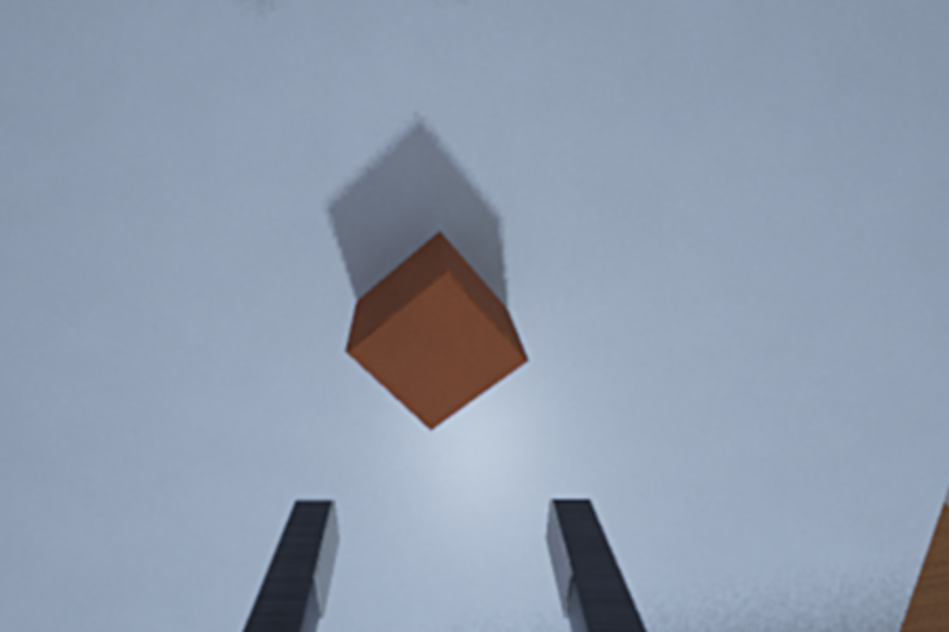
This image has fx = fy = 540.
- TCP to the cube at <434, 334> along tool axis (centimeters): 7.7
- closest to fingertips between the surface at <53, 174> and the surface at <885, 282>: surface at <53, 174>
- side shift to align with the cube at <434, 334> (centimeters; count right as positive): -0.2
